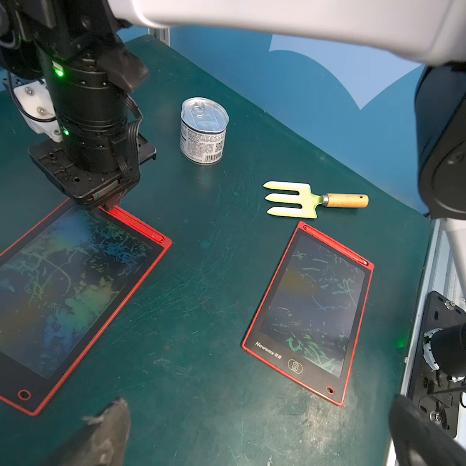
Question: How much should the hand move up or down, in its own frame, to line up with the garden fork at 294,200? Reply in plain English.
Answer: The up/down offset of the garden fork at 294,200 from the tool axis, in the end effector's frame, is 1.5 inches down.

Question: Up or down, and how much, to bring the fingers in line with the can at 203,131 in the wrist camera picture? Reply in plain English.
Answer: The can at 203,131 is 2.6 inches up.

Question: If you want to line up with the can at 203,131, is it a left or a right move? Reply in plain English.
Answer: Left!

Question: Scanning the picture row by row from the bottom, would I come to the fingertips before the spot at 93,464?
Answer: No.

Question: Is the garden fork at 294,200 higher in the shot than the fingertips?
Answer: Yes.

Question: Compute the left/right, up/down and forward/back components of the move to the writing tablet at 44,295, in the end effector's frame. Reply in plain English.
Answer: It's 9.2 inches to the left, 3.1 inches down and 6.9 inches forward in the gripper's frame.

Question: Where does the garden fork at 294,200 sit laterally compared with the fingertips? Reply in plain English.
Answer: Roughly 2.4 inches to the right.

